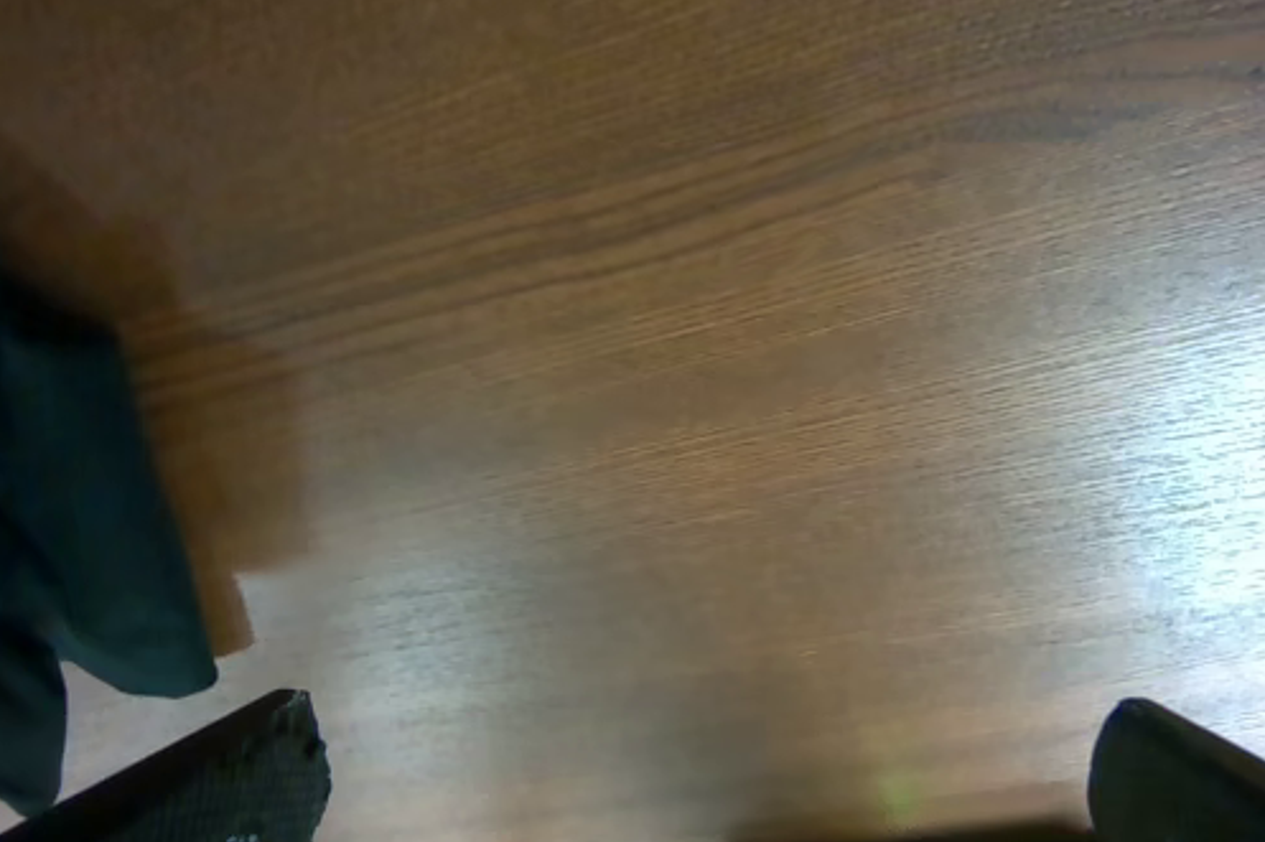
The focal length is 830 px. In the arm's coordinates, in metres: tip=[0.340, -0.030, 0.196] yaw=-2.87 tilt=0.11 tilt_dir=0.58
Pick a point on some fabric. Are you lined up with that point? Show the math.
Fabric: at (44, 565)
Going straight down, the gripper lands at: (776, 268)
Gap right in the image ≈ -0.291 m
Gap up in the image ≈ -0.124 m
Image right, in the arm's axes = (cos(yaw), sin(yaw)) = (cos(-2.87), sin(-2.87)) = (-0.963, -0.268)
Image up, in the arm's axes = (-sin(yaw), cos(yaw)) = (0.268, -0.963)
Move = gap right × image right + gap up × image up = -0.291 × (-0.963, -0.268) + (-0.124) × (0.268, -0.963) = (0.247, 0.197) m
Goal = tip + move = (0.340, -0.030) + (0.247, 0.197) = (0.587, 0.167) m
Distance to move = √(0.247² + 0.197²) = 0.316 m
Lined up (within 0.02 m)? 0.316 ≥ 0.02, so no
